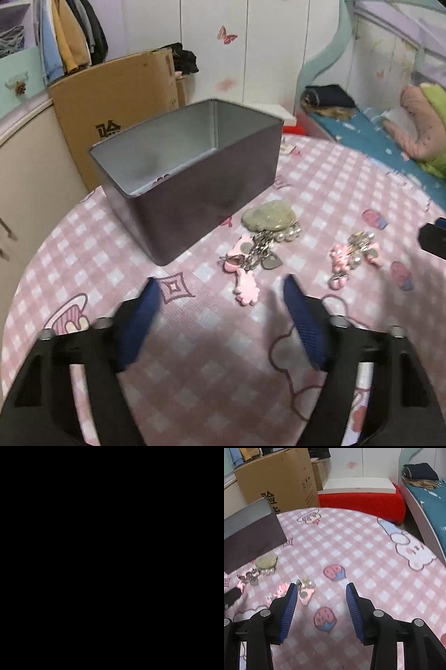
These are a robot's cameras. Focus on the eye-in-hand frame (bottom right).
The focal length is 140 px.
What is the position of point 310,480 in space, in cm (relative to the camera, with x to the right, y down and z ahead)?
(-16.4, -55.1, 86.9)

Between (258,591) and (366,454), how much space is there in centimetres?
144.2

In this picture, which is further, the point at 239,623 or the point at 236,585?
the point at 236,585

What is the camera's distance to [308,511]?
310 millimetres

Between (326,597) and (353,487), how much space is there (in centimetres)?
113.5

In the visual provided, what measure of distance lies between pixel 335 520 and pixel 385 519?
1.11 metres

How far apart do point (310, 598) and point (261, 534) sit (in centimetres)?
13.5

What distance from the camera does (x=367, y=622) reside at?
7.8cm

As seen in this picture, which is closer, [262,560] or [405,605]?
[405,605]

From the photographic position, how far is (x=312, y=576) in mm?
198

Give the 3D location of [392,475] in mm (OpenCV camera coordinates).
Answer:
(620, -853, 1184)

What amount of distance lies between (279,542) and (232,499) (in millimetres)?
829

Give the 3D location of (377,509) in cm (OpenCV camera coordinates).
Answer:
(38.8, -43.2, 115.3)

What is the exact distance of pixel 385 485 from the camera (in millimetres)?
1086

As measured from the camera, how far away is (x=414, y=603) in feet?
0.50

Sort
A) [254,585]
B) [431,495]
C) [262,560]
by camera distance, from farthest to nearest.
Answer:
1. [431,495]
2. [262,560]
3. [254,585]

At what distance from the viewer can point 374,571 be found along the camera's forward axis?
0.19m

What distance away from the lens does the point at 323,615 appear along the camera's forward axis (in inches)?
6.30

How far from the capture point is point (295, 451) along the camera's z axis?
2.050ft

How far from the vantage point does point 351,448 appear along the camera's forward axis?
1.04 metres

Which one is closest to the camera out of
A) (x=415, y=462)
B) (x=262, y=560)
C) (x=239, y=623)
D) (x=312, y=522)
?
(x=239, y=623)

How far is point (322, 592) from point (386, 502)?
1.14 metres

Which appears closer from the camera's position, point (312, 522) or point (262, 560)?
point (262, 560)
